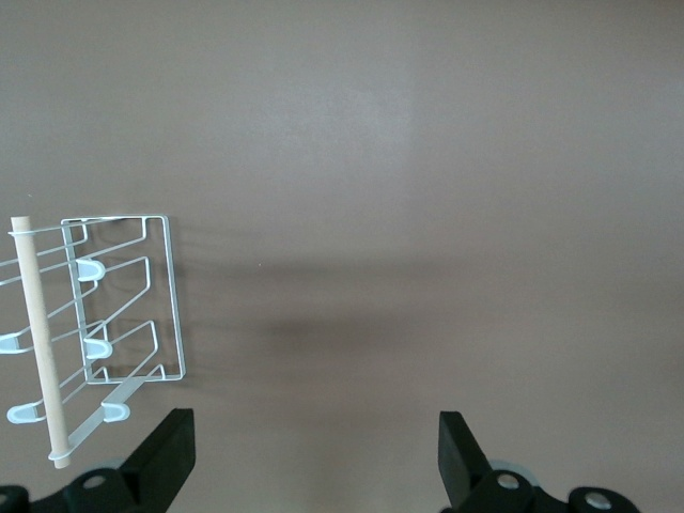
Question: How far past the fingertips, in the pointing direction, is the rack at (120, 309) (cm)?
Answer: 34.2 cm

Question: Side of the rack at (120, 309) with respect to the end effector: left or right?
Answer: Left

